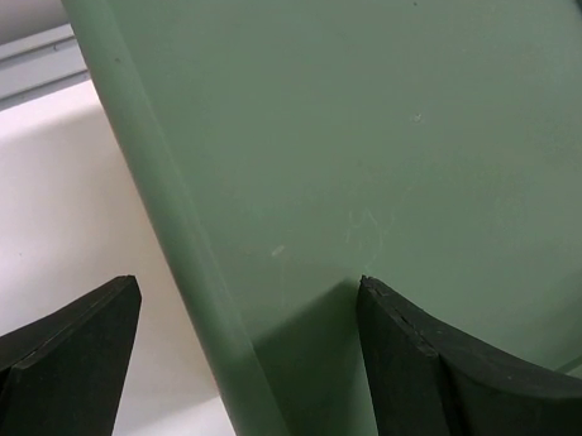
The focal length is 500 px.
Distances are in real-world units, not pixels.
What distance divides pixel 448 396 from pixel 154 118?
108 mm

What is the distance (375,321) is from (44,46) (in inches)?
14.27

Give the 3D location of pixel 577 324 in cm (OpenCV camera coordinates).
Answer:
(9.4, 3.5, 16.6)

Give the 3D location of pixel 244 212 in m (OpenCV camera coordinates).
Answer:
(-0.014, -0.001, 0.146)

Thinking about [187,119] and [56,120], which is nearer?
[187,119]

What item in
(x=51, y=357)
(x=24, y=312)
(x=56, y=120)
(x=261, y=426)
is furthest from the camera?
(x=56, y=120)

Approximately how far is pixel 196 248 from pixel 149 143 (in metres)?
0.033

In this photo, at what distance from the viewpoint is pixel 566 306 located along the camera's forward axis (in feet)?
0.545

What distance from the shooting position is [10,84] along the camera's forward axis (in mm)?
358

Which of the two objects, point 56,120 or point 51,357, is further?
point 56,120

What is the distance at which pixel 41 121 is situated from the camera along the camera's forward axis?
34.9 centimetres

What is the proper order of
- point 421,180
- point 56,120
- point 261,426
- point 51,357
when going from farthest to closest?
1. point 56,120
2. point 421,180
3. point 261,426
4. point 51,357

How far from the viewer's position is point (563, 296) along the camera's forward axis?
0.166m

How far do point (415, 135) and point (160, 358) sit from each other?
0.253 meters

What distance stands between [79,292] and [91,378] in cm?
24.8

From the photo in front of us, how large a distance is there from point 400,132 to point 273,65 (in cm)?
4.6

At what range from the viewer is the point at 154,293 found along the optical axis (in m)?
0.346

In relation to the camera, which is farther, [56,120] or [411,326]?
[56,120]

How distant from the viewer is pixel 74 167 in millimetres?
348

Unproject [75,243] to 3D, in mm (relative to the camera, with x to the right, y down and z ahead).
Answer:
(-152, 18, 340)

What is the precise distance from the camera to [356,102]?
16.0cm

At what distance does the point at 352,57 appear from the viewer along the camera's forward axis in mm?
162

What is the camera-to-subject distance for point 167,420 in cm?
33.4
